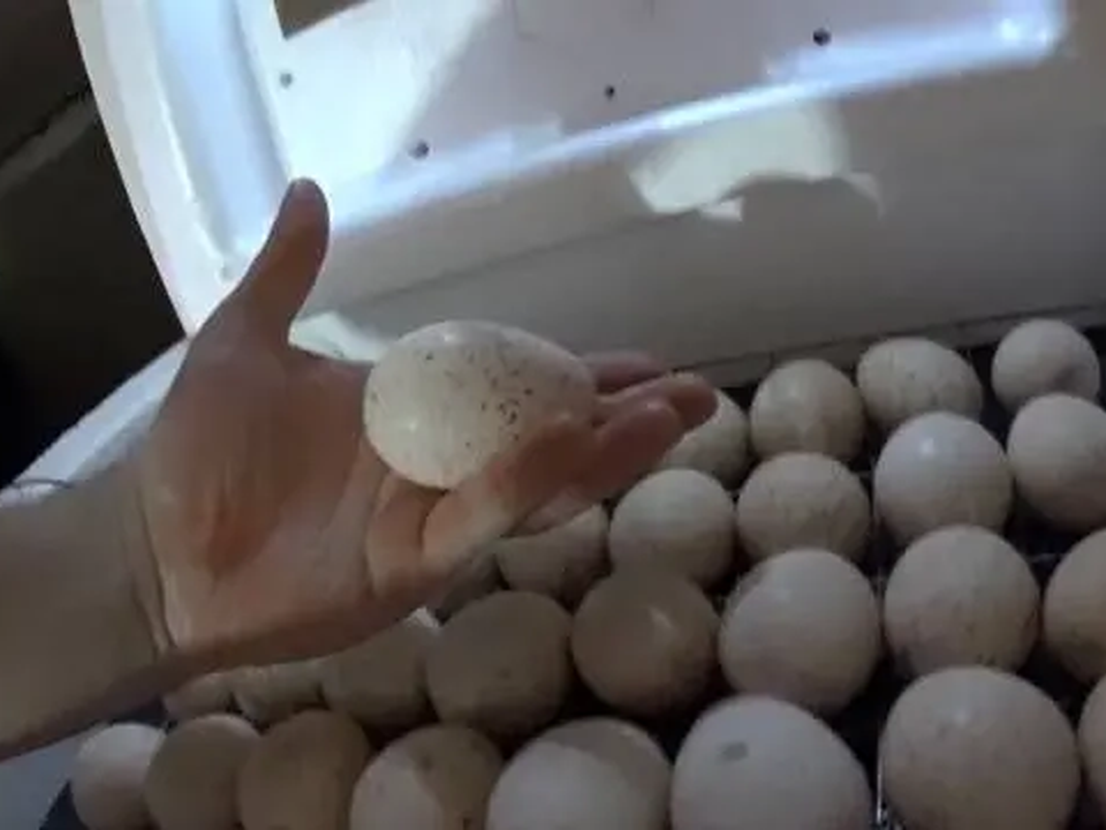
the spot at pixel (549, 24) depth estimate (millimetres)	1129
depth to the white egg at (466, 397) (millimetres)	870
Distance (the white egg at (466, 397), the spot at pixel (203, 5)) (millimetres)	308
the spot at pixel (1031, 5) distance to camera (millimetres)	1069
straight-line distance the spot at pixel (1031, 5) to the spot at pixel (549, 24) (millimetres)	178
